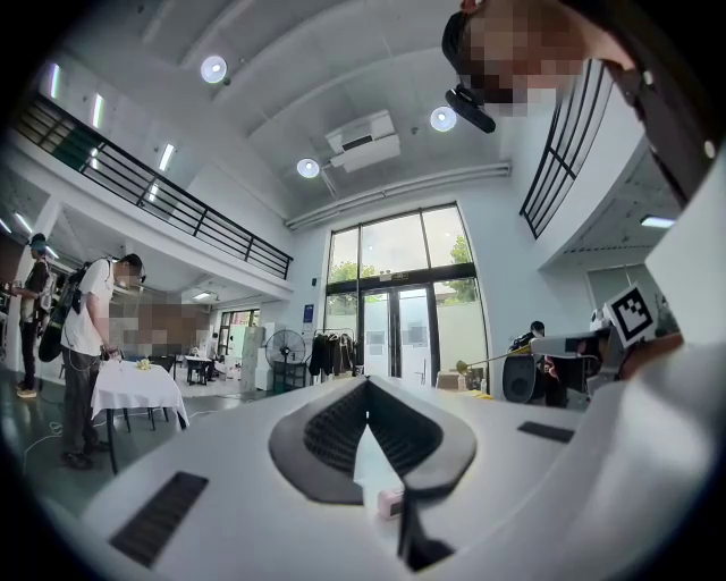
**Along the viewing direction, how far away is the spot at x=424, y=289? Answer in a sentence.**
The spot at x=424, y=289 sits about 353 centimeters away.

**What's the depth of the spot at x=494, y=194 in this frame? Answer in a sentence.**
I'd say 317 centimeters.

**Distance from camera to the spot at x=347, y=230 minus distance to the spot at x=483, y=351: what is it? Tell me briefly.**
by 209 centimeters

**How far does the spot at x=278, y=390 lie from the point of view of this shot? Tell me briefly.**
Maybe 323 centimeters.

